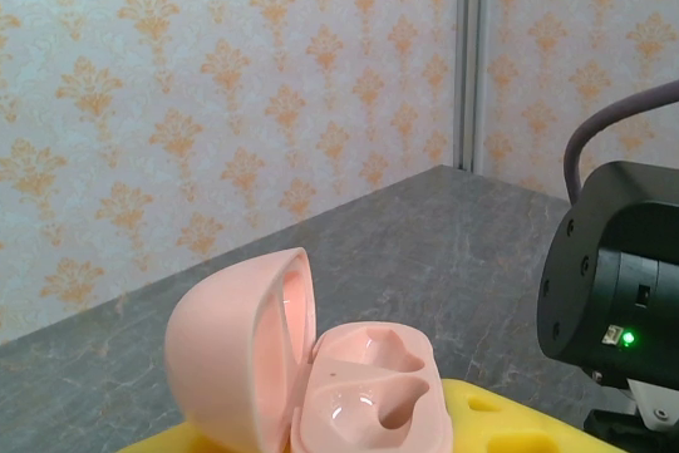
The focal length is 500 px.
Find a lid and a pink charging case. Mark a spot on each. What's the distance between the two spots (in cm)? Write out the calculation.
Lid: at (242, 328), depth: about 6.0 cm
Pink charging case: at (357, 400), depth: about 6.9 cm
Gap across the image: about 1.8 cm
Depth gap = 6.9 - 6.0 = 0.9 cm
Distance = sqrt(gap across the image^2 + depth gap^2) = sqrt(1.8^2 + 0.9^2) = 2.0 cm
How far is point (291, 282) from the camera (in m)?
0.087
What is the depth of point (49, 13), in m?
0.430
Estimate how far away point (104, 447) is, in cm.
36.4
